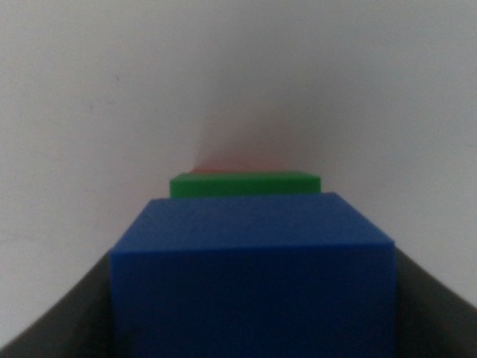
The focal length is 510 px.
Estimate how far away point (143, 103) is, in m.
0.266
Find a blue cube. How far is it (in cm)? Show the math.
Location: (253, 276)
Edge pixels: (110, 275), (395, 275)
Size in the image = 395 − 110 = 285 px
Physical size ≈ 5.5 cm
Distance = focal length × physical size ÷ size in the image = 510 × 5.5 ÷ 285 = 9.8 cm
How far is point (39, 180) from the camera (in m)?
0.264
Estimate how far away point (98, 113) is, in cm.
26.5
